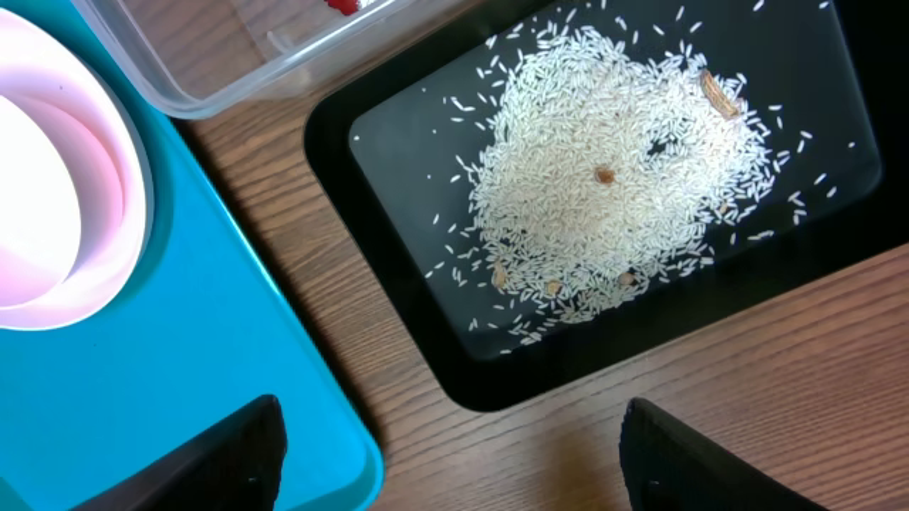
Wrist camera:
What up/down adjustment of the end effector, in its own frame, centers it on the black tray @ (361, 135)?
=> 0.9 in up.
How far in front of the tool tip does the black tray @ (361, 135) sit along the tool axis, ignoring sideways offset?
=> 7.5 in.
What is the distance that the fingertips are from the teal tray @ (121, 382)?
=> 12.6 in.
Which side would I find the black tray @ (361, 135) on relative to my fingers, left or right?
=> Left.
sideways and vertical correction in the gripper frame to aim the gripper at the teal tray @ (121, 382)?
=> 9.0 in left; 5.5 in down.
